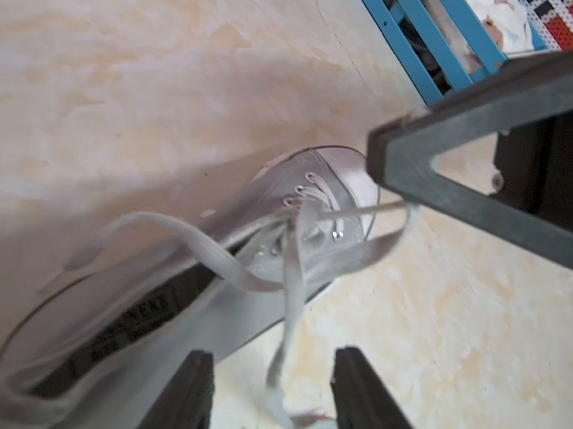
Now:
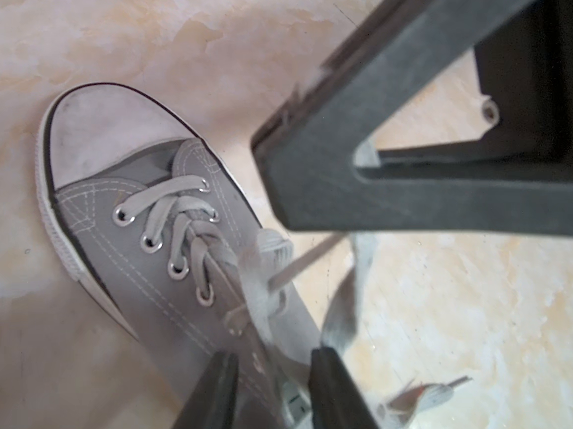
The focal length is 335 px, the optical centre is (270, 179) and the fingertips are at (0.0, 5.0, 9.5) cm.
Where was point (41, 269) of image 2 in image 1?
[55, 182]
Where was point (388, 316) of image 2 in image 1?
[334, 321]
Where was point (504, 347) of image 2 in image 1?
[422, 378]
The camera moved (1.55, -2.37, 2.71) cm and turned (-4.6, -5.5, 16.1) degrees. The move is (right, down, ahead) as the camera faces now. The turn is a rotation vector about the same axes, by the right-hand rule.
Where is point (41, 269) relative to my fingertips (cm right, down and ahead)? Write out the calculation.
In image 1: (55, 182)
Lens distortion: small
Without the rotation = (55, 182) rotated by (4.6, 5.5, -16.1) degrees = (103, 208)
Shift in x = 103 - 41 = 62 px
Pixels from centre = 103 - 270 = -167 px
Depth = (focal length * move right - pixels from centre * move ahead) / shift = (335 * 1.55 - (-167) * 2.71) / 62 = (519.25 - (-452.57)) / 62 = 971.82 / 62 = 15.7 cm
Right of the camera: about -10.8 cm
Down from the camera: about 4.0 cm
Offset = (right, down, depth) - fingertips = (-10.8, 4.0, 15.7) - (0.0, 5.0, 9.5) = (-10.8, -1.0, 6.2) cm
Would closing now pinch that exact spot? no
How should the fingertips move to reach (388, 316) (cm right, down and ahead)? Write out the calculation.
In image 1: (334, 321)
Lens distortion: small
Without the rotation = (334, 321) rotated by (4.6, 5.5, -16.1) degrees = (399, 267)
Shift in y = 267 - 316 = -49 px
Pixels from centre = 267 - 179 = 88 px
Depth = (focal length * move down - pixels from centre * move ahead) / shift = (335 * (-2.37) - 88 * 2.71) / (-49) = (-793.95 - 238.48) / (-49) = -1032.43 / (-49) = 21.1 cm
Right of the camera: about 7.4 cm
Down from the camera: about 8.1 cm
Offset = (right, down, depth) - fingertips = (7.4, 8.1, 21.1) - (0.0, 5.0, 9.5) = (7.4, 3.1, 11.6) cm
Would closing now pinch that exact spot? no
